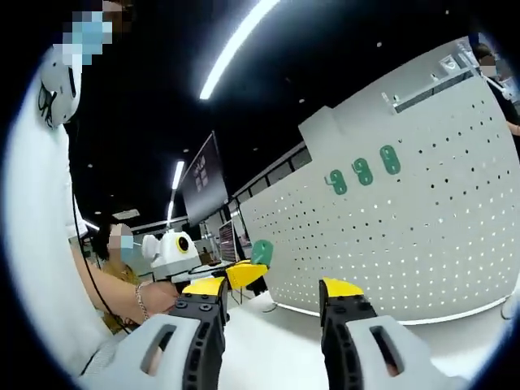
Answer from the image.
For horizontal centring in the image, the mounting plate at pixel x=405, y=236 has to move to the left.
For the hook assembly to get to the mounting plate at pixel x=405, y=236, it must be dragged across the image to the right.
